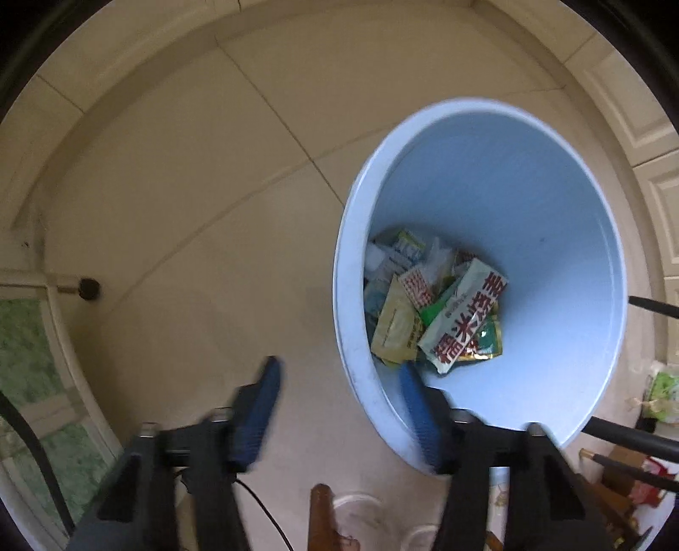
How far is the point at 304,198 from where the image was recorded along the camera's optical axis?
0.299 meters

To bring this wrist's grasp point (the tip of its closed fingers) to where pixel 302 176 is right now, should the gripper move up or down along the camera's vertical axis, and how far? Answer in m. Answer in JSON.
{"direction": "up", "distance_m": 0.179}

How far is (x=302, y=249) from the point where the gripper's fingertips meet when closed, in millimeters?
191

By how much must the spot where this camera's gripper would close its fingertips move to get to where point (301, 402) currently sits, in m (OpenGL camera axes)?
(-0.043, -0.089, -0.155)

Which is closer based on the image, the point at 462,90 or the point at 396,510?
the point at 396,510

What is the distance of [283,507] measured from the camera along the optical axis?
0.277 meters

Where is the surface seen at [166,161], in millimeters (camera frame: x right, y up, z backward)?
(-256, 197, -297)

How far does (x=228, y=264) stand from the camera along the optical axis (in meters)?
0.293

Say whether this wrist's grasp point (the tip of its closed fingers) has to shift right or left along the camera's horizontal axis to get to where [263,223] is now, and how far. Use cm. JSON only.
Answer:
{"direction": "left", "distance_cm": 8.8}

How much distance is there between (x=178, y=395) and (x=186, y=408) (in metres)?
0.020

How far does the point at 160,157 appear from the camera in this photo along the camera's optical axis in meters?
0.296

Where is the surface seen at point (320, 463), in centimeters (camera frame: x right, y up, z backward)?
(-2.3, -20.9, -28.1)

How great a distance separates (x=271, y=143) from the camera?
0.999 ft

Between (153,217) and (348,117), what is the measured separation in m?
0.311

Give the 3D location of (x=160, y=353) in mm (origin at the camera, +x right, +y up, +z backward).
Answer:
(-234, -77, -288)

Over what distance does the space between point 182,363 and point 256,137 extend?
0.313 m

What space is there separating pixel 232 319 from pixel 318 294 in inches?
4.13

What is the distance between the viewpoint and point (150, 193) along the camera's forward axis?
29.5cm

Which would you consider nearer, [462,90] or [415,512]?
[415,512]

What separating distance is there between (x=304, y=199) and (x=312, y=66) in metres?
0.274

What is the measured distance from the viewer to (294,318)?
0.296 metres

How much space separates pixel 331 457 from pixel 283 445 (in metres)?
0.060

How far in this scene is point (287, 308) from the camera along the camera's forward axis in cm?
29.6

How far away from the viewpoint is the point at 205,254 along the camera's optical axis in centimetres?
29.2
